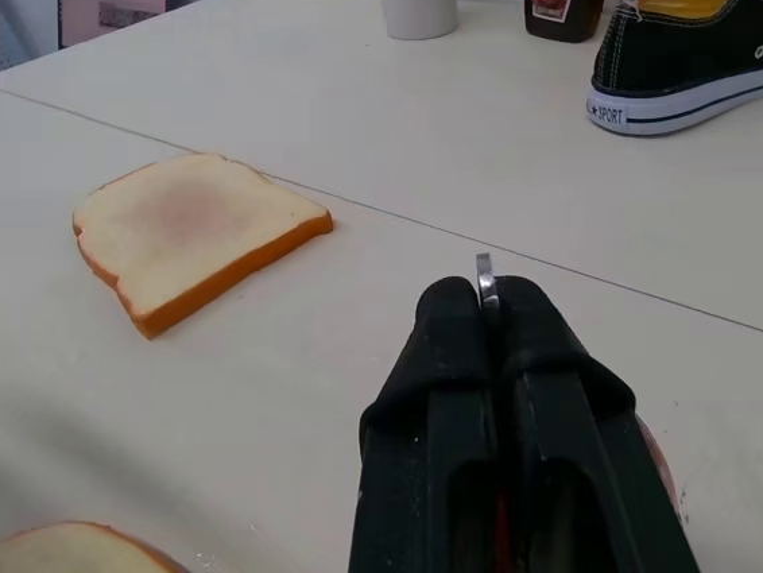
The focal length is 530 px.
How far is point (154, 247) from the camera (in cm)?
29.5
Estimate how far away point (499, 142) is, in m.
0.38
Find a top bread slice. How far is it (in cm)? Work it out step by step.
Pixel: (174, 232)
Opposite edges: (101, 278), (266, 178)
Apparent size = sqrt((266 - 101)^2 + (278 - 178)^2) = 193 px
Real size: about 11.0 cm
Distance = focal length * real size / apparent size = 530 * 11.0 / 193 = 30.2 cm
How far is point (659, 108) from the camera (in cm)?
35.4
